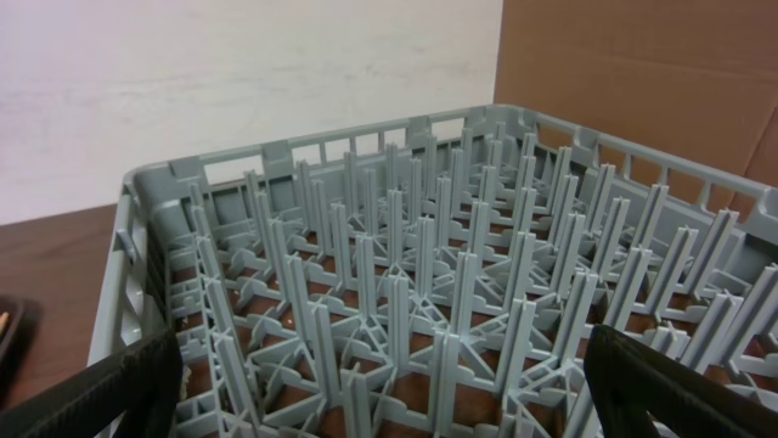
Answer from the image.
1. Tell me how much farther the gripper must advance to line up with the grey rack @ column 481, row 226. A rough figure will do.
26 cm
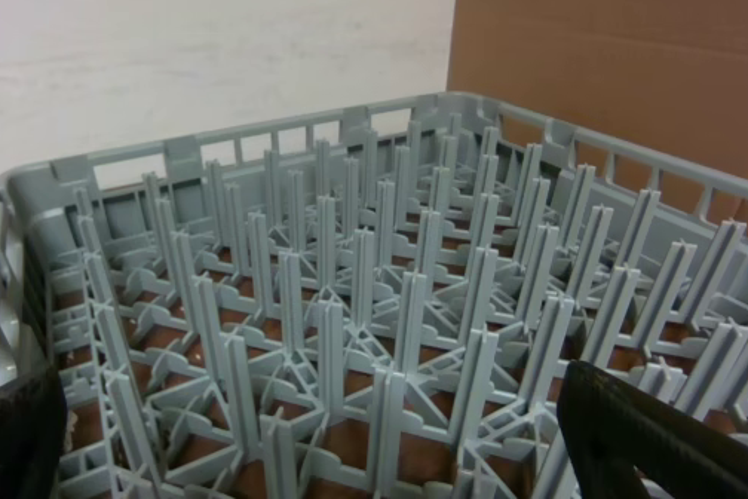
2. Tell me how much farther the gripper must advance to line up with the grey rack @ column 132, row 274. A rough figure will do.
27 cm
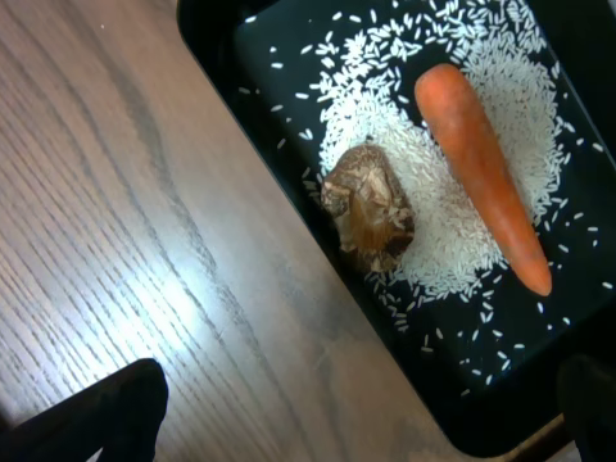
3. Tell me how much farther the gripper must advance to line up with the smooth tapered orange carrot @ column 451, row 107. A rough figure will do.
14 cm
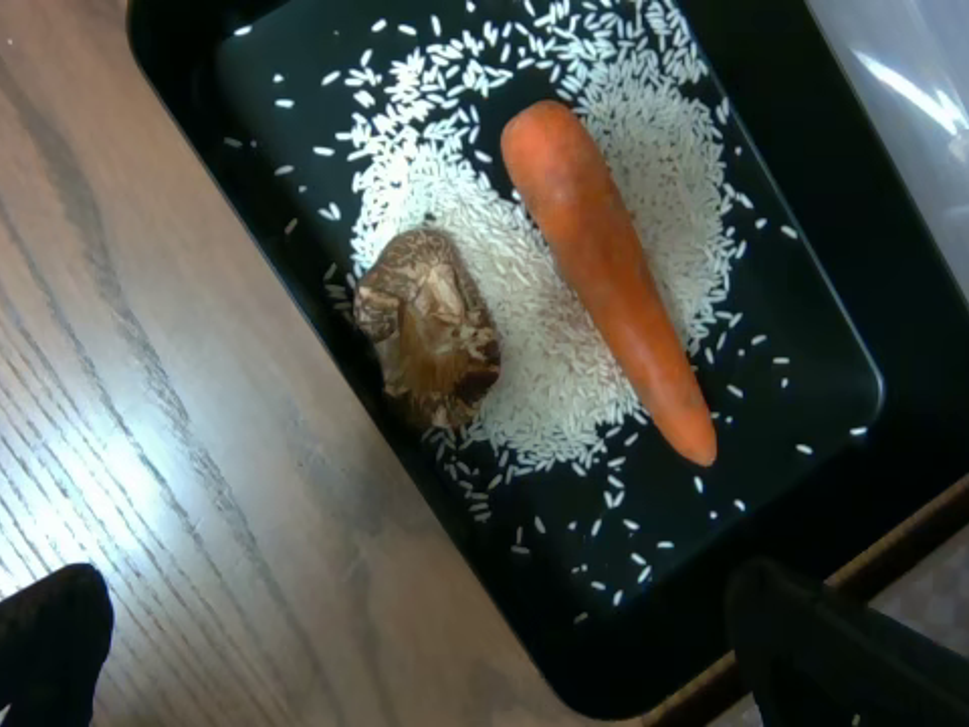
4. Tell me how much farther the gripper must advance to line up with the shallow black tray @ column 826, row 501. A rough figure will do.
13 cm
